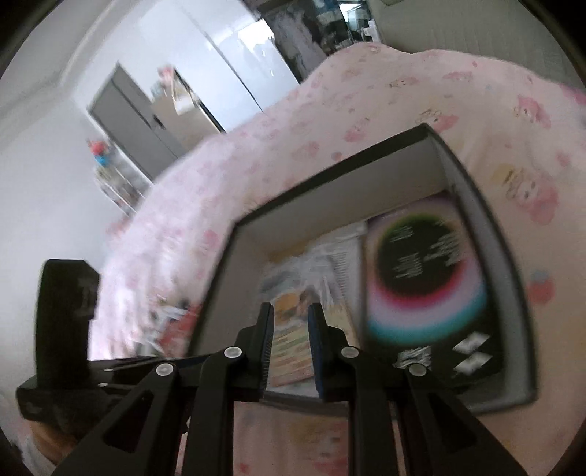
Operator: I'm trying to figure out how much farther back point (197, 79) is than point (465, 322). Any idea? Reply in plain English.
Robot: The camera's distance to point (197, 79) is greater than its distance to point (465, 322) by 48.3 in.
Operator: Estimate depth: point (189, 95). Reply in plain English.
Robot: In this image, the depth of point (189, 95) is roughly 57.7 in.
Operator: Between point (235, 133) and point (235, 431), which is further from where the shot was taken? Reply in plain English.
Robot: As for point (235, 431) and point (235, 133), the farther away is point (235, 133).
Operator: Measure point (465, 322) to point (192, 262), straight line. Reply in plain English.
Robot: The vector from point (465, 322) to point (192, 262) has a length of 20.8 in.
